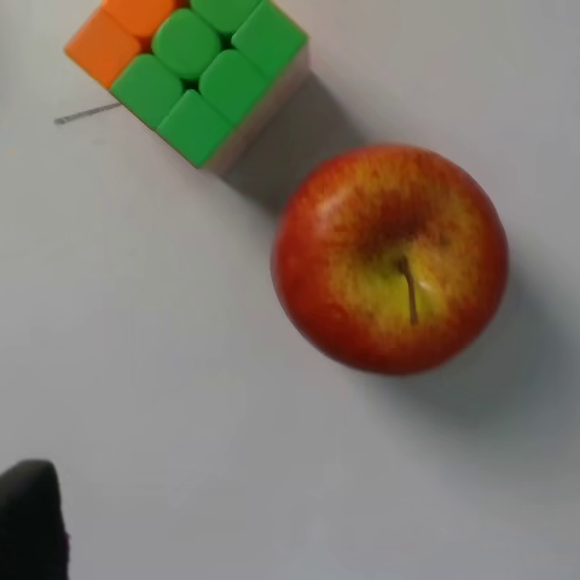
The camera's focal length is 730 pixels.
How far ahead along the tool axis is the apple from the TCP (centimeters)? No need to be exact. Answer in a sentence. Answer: The forward distance from the fingertips along the gripper's axis to the apple is 11 cm.
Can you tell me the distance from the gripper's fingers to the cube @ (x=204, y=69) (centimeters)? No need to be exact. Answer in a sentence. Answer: The separation between the fingertips and the cube @ (x=204, y=69) measures 15 cm.
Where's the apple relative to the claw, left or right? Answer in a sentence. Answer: To line up with the apple, the gripper must shift right.
